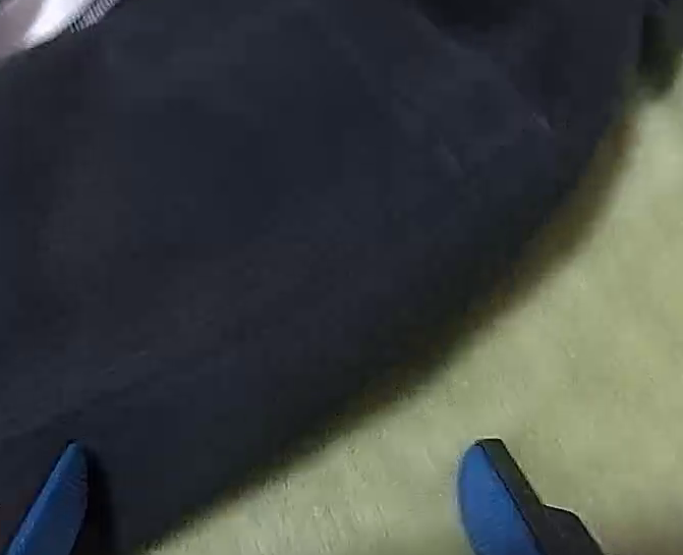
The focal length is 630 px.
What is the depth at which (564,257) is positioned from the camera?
12.7 cm

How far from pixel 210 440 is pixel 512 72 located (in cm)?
9.9

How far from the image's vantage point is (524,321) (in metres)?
0.121

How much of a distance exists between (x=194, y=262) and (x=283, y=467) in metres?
0.042

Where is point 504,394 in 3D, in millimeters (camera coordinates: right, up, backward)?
(31, -22, -113)

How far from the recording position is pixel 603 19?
0.127 metres

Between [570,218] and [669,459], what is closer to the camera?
[669,459]

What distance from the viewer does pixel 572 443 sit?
0.105m

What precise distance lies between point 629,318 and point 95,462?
0.107 m

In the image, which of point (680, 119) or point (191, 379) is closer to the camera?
point (191, 379)

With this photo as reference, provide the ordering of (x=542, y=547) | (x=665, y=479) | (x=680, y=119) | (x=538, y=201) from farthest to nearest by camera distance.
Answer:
(x=680, y=119)
(x=538, y=201)
(x=665, y=479)
(x=542, y=547)

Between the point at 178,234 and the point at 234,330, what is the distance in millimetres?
24

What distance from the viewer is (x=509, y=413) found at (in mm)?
111

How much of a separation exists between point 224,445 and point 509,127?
8.3cm

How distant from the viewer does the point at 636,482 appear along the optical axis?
99 millimetres

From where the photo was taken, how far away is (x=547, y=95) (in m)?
0.126

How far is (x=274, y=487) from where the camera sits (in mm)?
111

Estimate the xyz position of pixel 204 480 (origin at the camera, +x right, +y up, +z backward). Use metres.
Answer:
(-0.025, -0.038, -0.110)

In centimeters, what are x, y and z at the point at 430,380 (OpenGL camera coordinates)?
(1.7, -1.9, -11.8)

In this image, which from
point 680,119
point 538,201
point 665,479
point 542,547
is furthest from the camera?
point 680,119

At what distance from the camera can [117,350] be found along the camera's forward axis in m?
0.112

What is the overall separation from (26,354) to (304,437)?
2.30 inches
